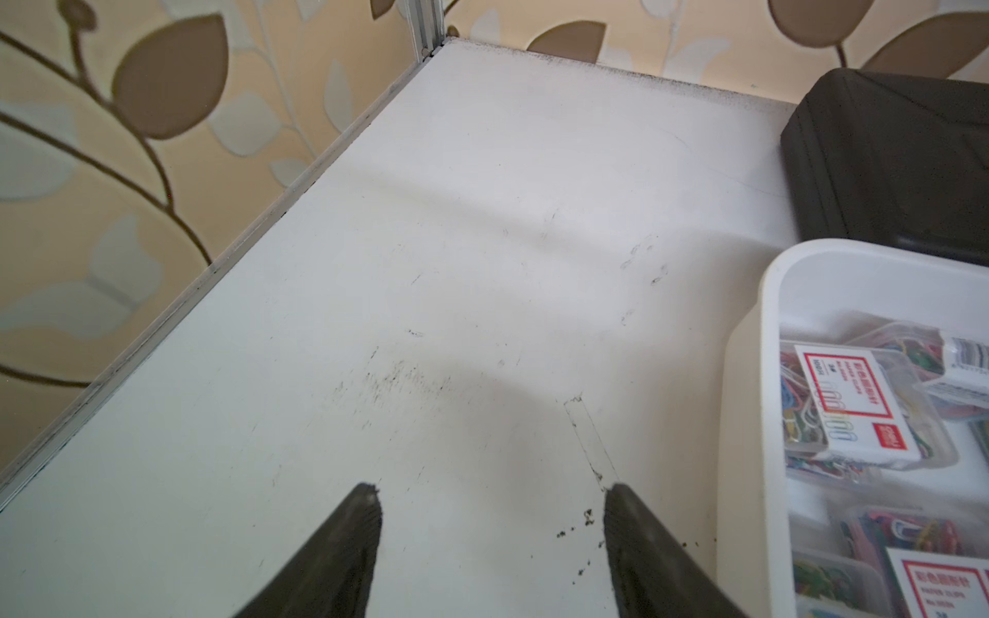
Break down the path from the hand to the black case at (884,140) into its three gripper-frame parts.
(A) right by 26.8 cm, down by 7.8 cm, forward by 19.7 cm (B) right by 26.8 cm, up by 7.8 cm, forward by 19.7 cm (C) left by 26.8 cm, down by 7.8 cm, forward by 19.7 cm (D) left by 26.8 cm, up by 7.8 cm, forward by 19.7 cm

B

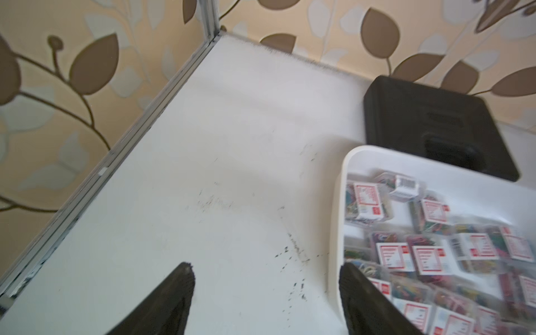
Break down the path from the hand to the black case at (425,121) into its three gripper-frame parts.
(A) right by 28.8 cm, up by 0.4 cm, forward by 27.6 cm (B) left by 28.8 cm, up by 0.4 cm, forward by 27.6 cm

A

